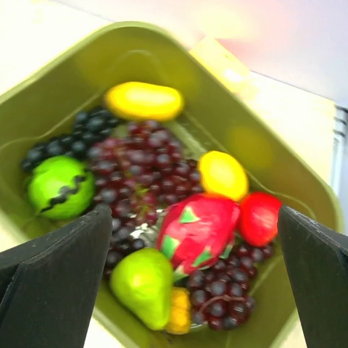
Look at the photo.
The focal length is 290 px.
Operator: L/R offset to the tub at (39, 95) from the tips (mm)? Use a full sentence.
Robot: Relative to the jaws, the side-to-side position of the tub at (39, 95) is 176 mm left.
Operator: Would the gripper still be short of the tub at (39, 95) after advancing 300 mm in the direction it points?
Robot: nope
